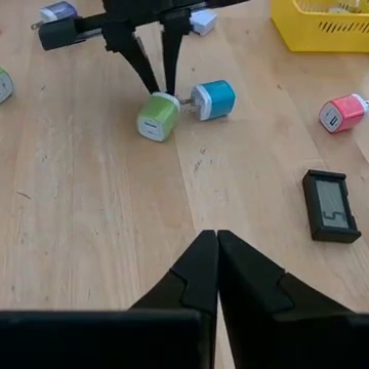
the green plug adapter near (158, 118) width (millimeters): 31
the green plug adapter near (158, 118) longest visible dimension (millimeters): 44
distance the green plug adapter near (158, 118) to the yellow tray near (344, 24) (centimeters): 28
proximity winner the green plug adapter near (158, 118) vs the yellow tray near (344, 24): green plug adapter
